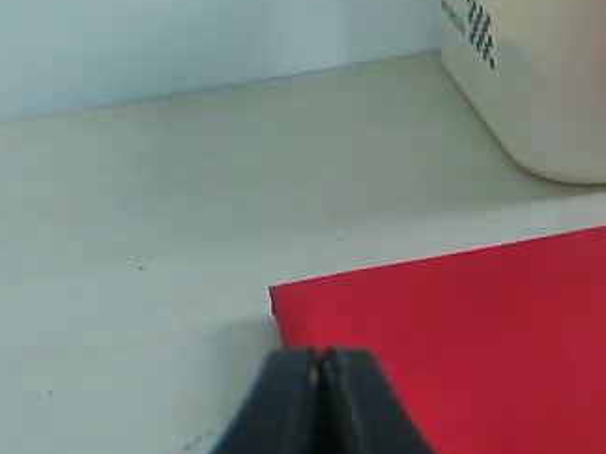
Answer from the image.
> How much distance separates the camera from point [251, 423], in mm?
I'd say 95mm.
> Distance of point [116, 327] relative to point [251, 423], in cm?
That's roughly 37.4cm.
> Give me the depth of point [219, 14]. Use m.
0.658m from the camera.
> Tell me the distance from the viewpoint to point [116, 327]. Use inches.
Looks like 18.0in.
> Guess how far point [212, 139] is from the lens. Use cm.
I'd estimate 61.8cm.
